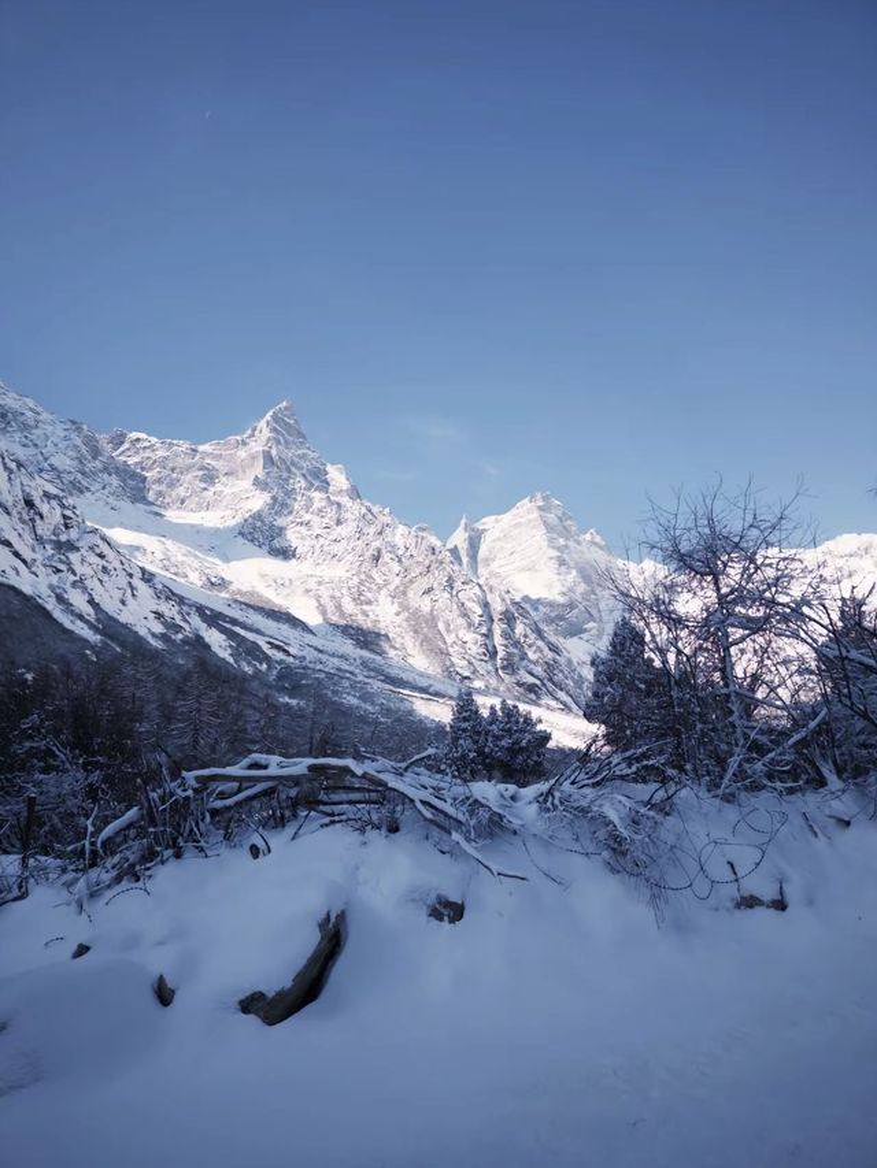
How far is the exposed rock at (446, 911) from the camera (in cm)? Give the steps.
Edges: (429, 905), (464, 915)
True span ≈ 24.2 cm
Span in pixels = √((464 - 429)² + (915 - 905)²) = 36 px
Focal length ≈ 580 px
Depth = focal length × true span / span in pixels = 580 × 24.2 / 36 = 389.9 cm
